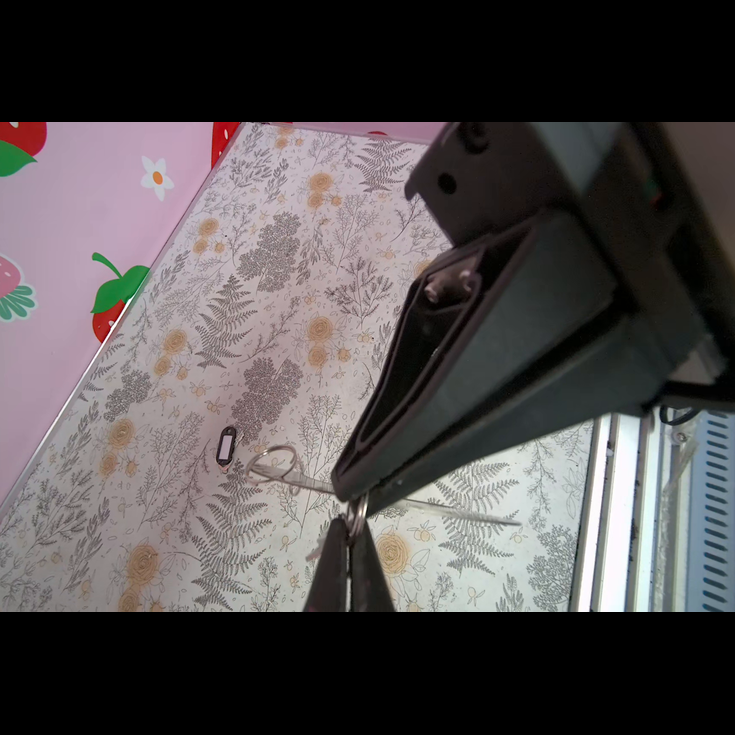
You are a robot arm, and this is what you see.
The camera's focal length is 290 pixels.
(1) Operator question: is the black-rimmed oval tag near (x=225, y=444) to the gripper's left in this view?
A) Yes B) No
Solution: A)
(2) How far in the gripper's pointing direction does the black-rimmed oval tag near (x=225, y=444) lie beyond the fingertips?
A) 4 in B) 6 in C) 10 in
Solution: C)
